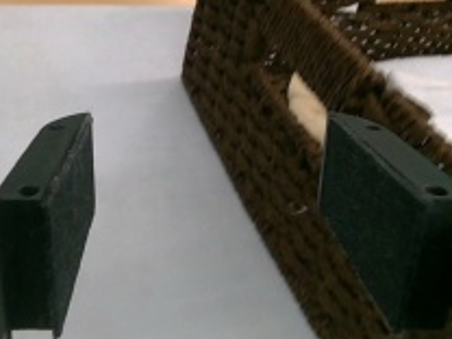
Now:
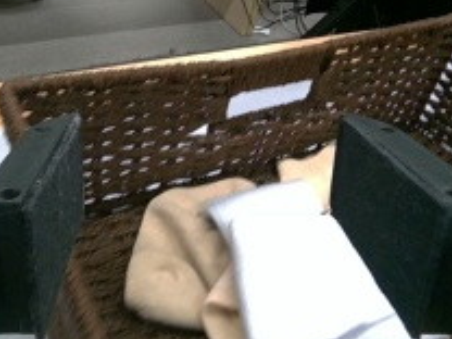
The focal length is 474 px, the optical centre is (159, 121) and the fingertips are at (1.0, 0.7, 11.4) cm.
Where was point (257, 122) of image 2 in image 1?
[401, 12]
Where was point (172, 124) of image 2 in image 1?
out of view
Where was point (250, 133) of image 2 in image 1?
[394, 21]
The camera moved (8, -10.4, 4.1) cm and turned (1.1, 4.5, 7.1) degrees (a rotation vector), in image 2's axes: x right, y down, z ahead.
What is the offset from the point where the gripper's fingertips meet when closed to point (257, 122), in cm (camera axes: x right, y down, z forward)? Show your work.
In image 1: (401, 12)
Lens distortion: small
With the camera's turn undone = (401, 12) rotated by (-1.1, -4.5, -7.1) degrees = (341, -1)
Shift in y = -1 - 122 = -123 px
Pixels from centre = -1 - 121 = -122 px
Depth = (focal length * move down - pixels from centre * move ahead) / shift = (474 * (-10.4) - (-122) * 4.1) / (-123) = (-4929.6 - (-500.2)) / (-123) = -4429.4 / (-123) = 36.0 cm
Right of the camera = (x - centre x) * depth / focal length = (257 - 159) * 36.0 / 474 = 7.4 cm
Down from the camera = (y - centre y) * depth / focal length = (122 - 121) * 36.0 / 474 = 0.1 cm
Offset = (right, down, depth) - fingertips = (7.4, 0.1, 36.0) - (1.0, 0.7, 11.4) = (6.4, -0.6, 24.6) cm
Between the fingers? no
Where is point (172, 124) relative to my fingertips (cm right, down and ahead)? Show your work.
In image 1: out of view, so can't triangulate
Depth ≈ 32.1 cm
Right of the camera = (x - centre x) * depth / focal length = (172 - 159) * 32.1 / 474 = 0.9 cm
Down from the camera = (y - centre y) * depth / focal length = (124 - 121) * 32.1 / 474 = 0.2 cm
Offset = (right, down, depth) - fingertips = (0.9, 0.2, 32.1) - (1.0, 0.7, 11.4) = (-0.1, -0.5, 20.7) cm
Between the fingers? no
